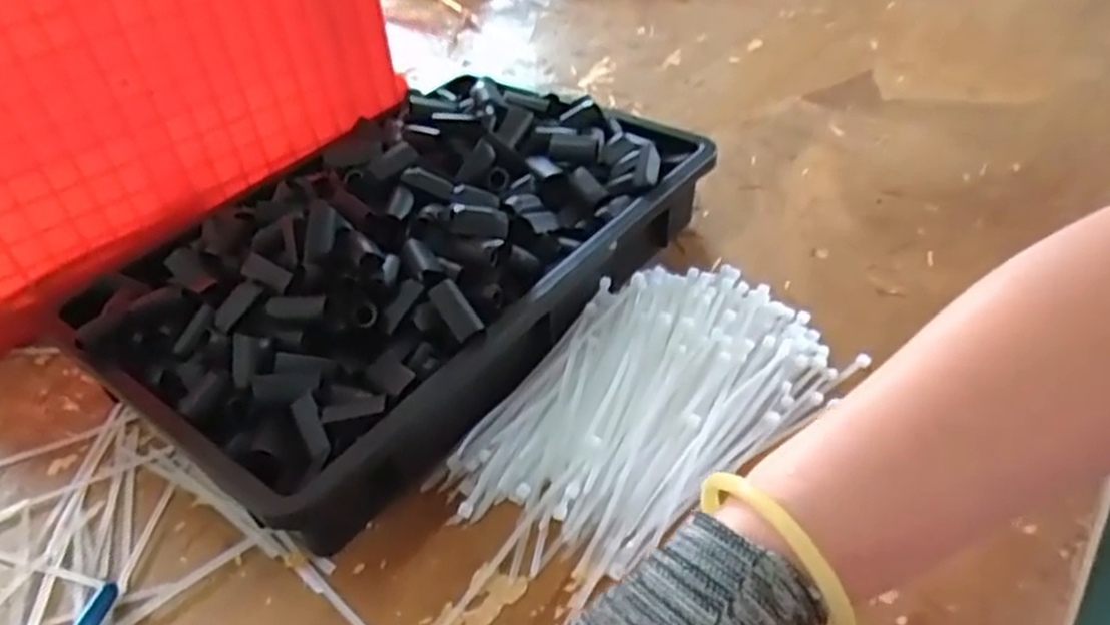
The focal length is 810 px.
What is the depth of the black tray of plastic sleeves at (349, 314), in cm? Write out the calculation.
Opposite edges: (257, 521), (671, 127)
Physical size ≈ 35.8 cm
Size in pixels = √((671 − 257)² + (521 − 127)²) = 572 px
Depth = focal length × physical size ÷ size in pixels = 810 × 35.8 ÷ 572 = 50.7 cm
